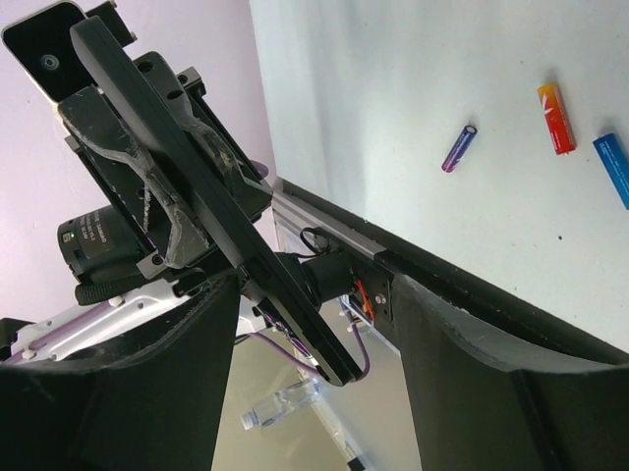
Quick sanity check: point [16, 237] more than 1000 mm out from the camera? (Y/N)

N

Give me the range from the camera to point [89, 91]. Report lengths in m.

0.19 m

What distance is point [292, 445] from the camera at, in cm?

102 cm

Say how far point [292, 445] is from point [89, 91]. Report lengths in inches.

41 in

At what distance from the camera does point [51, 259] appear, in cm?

65 cm

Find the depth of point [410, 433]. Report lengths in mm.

552 mm

